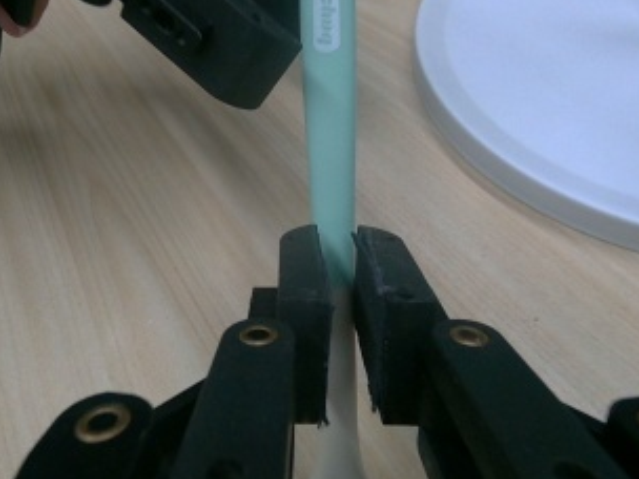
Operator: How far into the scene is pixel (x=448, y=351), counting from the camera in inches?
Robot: ~2.6 inches.
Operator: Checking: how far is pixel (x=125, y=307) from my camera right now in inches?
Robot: ~6.2 inches.
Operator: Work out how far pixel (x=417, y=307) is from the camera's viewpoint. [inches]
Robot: ~2.8 inches.
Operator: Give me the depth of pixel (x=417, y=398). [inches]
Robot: ~3.0 inches.
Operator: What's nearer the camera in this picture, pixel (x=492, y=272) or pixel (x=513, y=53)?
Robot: Pixel (x=492, y=272).
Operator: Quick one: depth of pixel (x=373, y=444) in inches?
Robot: ~5.0 inches.
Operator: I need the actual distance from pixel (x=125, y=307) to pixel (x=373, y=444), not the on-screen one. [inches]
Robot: ~3.7 inches.
